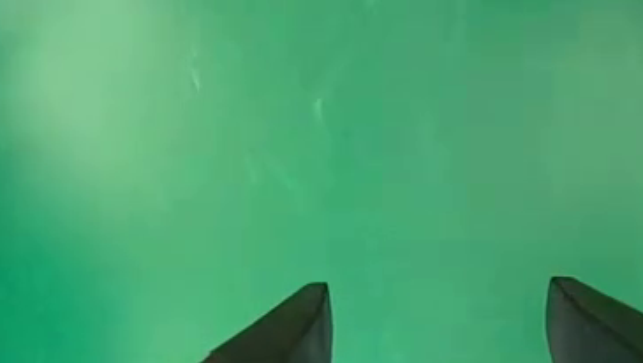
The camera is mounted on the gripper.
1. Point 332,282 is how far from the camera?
27 cm
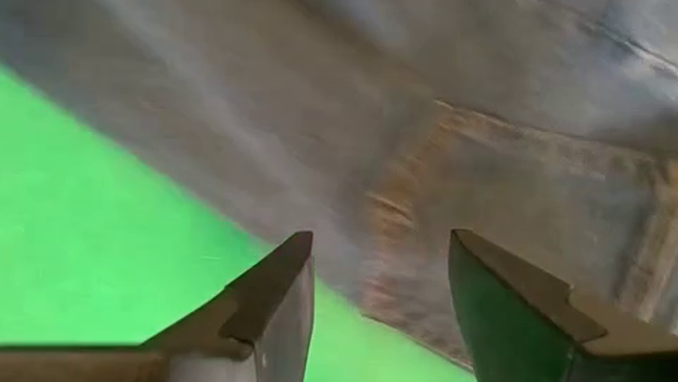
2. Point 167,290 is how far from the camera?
22 cm
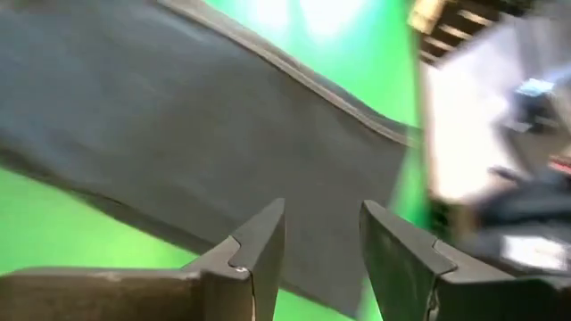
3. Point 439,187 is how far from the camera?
41 cm
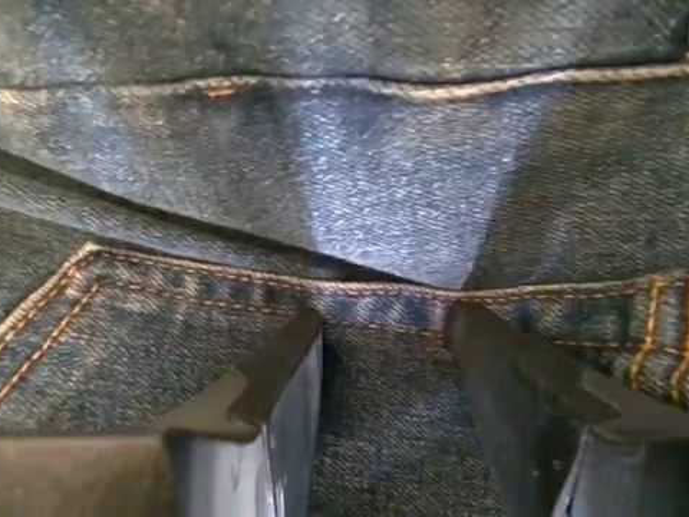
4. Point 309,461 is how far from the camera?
9 cm
